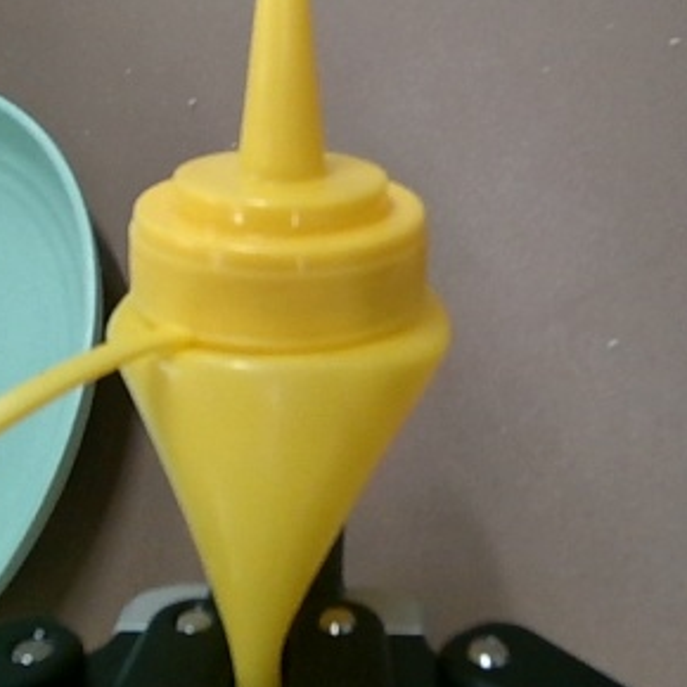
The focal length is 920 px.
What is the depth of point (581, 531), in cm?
20.4
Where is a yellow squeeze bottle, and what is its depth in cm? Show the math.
Position in the image: (278, 252)
Endpoints: (137, 407), (444, 314)
Size in pixels = sqrt((444 - 137)**2 + (407 - 314)**2) = 321 px
Actual size ~ 4.1 cm
Distance from the camera = focal length * actual size / size in pixels = 920 * 4.1 / 321 = 11.8 cm
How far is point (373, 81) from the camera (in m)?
0.275
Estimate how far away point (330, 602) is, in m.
0.121
